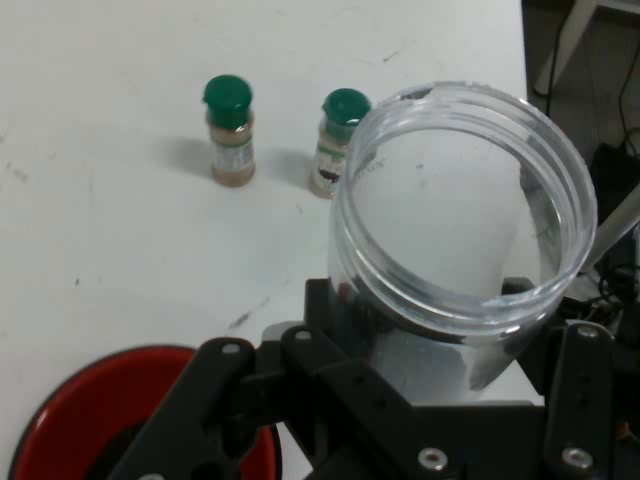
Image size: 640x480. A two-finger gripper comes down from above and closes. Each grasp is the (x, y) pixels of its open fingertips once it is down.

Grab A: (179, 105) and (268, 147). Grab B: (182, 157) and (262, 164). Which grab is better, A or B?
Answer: A

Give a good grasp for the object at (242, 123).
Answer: [[190, 119], [267, 119]]

